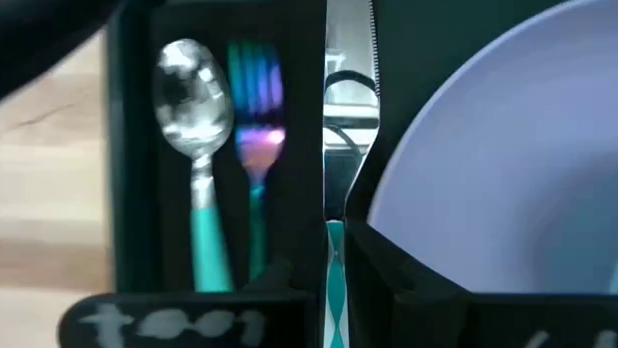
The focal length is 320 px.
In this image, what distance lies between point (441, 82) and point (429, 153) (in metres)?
0.038

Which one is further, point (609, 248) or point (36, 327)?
point (36, 327)

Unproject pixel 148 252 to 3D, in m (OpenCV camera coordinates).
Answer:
(-0.087, 0.042, 0.173)

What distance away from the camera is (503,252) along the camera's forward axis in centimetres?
15.3

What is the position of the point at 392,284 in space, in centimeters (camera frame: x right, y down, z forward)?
(1.6, 2.1, 6.2)

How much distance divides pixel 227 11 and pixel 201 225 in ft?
0.359

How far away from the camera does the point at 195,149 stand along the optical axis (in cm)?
16.6

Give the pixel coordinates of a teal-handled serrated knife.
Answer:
(343,111)

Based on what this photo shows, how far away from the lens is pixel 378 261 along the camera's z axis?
0.237 feet

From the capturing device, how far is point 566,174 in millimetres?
148

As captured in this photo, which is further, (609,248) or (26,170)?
(26,170)

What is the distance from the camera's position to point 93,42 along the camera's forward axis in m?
0.178

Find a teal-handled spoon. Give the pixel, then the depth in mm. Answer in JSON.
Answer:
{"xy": [195, 122], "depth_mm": 162}

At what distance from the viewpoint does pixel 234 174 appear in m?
0.171

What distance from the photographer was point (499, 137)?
0.148 meters

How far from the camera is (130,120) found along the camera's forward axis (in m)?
0.166

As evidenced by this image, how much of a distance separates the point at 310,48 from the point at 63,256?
185 mm

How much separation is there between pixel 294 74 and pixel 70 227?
0.157 metres
